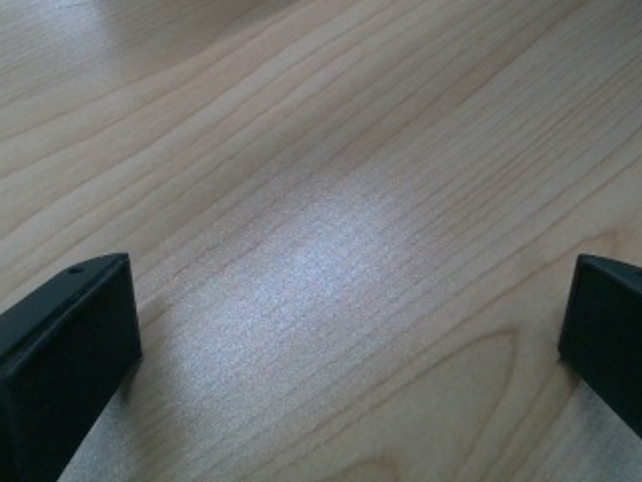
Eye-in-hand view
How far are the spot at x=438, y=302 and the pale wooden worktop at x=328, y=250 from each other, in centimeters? 2.9 centimeters.
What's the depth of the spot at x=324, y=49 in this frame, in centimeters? 13.9 centimeters.
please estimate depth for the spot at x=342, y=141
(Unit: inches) 4.8 inches.
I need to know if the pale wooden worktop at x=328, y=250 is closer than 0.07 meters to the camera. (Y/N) N.
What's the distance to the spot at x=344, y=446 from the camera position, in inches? 3.4 inches.
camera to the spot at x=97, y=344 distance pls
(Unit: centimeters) 6.9 centimeters.
